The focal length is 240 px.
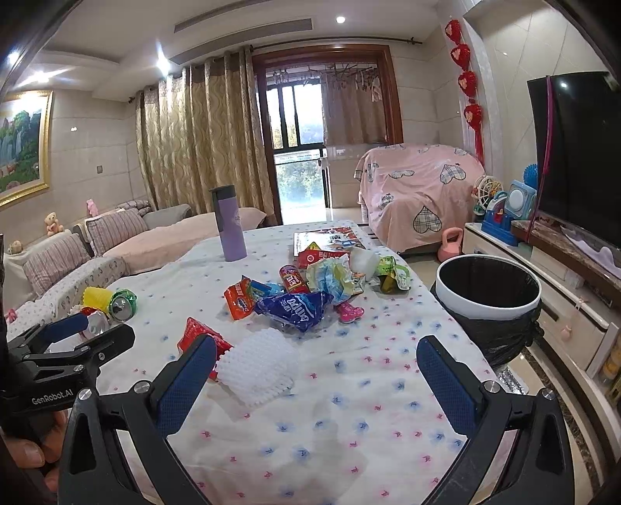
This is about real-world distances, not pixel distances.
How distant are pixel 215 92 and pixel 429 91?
231.3cm

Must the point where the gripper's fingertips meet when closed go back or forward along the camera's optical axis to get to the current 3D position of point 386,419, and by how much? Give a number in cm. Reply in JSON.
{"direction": "forward", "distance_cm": 5.4}

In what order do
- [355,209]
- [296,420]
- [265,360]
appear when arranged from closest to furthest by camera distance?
[296,420] < [265,360] < [355,209]

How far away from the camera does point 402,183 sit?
1636 millimetres

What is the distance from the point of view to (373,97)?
8.189 feet

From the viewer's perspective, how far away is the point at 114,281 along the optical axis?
1.29 meters

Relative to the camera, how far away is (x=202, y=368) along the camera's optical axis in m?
0.09

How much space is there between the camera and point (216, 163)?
2199 millimetres

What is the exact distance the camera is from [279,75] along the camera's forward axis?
7.754ft

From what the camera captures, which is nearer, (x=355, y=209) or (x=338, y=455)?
(x=338, y=455)

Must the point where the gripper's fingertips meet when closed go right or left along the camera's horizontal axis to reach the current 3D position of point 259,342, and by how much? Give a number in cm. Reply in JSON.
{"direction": "left", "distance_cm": 6.1}

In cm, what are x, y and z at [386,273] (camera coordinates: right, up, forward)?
(13.0, -1.3, 42.4)

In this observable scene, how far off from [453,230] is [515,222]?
0.59m

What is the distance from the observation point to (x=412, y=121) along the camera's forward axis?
203.2 centimetres

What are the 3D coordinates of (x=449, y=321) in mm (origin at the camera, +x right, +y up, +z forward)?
(189, -78, 294)

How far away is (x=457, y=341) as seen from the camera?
10.17 inches

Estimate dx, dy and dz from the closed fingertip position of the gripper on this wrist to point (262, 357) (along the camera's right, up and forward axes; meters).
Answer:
(-0.056, -0.058, 0.101)

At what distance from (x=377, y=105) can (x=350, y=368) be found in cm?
362.4

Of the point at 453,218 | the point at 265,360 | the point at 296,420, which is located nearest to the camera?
the point at 296,420

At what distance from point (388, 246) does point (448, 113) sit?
161.1cm

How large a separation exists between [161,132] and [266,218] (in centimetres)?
170.8

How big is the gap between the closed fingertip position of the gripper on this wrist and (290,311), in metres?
0.19

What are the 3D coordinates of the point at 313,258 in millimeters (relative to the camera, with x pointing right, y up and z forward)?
(-4, 13, 408)

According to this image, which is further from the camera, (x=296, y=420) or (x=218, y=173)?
(x=218, y=173)

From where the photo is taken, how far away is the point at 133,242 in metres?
1.63

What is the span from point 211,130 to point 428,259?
241.1 cm

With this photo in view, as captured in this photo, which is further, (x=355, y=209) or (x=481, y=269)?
(x=355, y=209)
